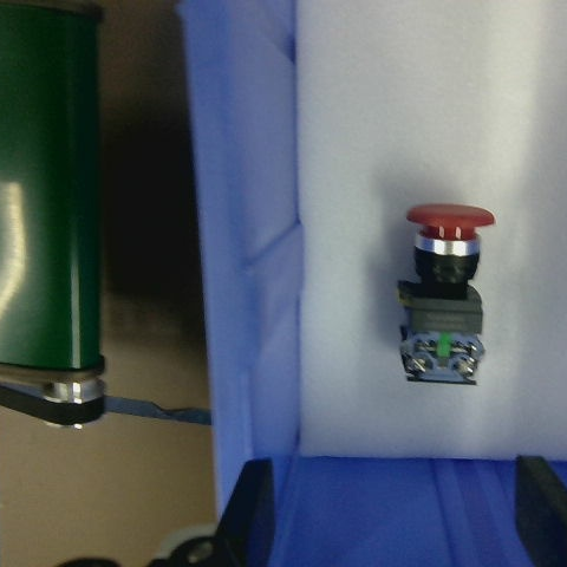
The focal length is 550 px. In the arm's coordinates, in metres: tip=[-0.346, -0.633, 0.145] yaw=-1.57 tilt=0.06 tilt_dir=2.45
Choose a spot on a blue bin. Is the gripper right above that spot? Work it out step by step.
Blue bin: at (347, 513)
Spot straight below the gripper: (384, 358)
Error right in the picture ≈ -0.018 m
Error up in the picture ≈ -0.064 m
Picture right, in the arm's axes = (cos(yaw), sin(yaw)) = (cos(-1.57), sin(-1.57)) = (0.001, -1.000)
Picture up, in the arm's axes = (-sin(yaw), cos(yaw)) = (1.000, 0.001)
Move = error right × picture right + error up × picture up = -0.018 × (0.001, -1.000) + (-0.064) × (1.000, 0.001) = (-0.064, 0.018) m
Target = tip + move = (-0.346, -0.633) + (-0.064, 0.018) = (-0.410, -0.615) m
Length of the move = √((-0.064)² + 0.018²) = 0.066 m
Lined up (within 0.02 m)? 0.066 ≥ 0.02, so no
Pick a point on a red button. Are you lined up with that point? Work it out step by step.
Red button: at (445, 221)
Spot straight below the gripper: (384, 358)
Error right in the picture ≈ 0.026 m
Error up in the picture ≈ 0.071 m
Picture right, in the arm's axes = (cos(yaw), sin(yaw)) = (cos(-1.57), sin(-1.57)) = (0.001, -1.000)
Picture up, in the arm's axes = (-sin(yaw), cos(yaw)) = (1.000, 0.001)
Move = error right × picture right + error up × picture up = 0.026 × (0.001, -1.000) + 0.071 × (1.000, 0.001) = (0.071, -0.026) m
Target = tip + move = (-0.346, -0.633) + (0.071, -0.026) = (-0.275, -0.659) m
Length of the move = √(0.071² + (-0.026)²) = 0.076 m
Lined up (within 0.02 m)? 0.076 ≥ 0.02, so no
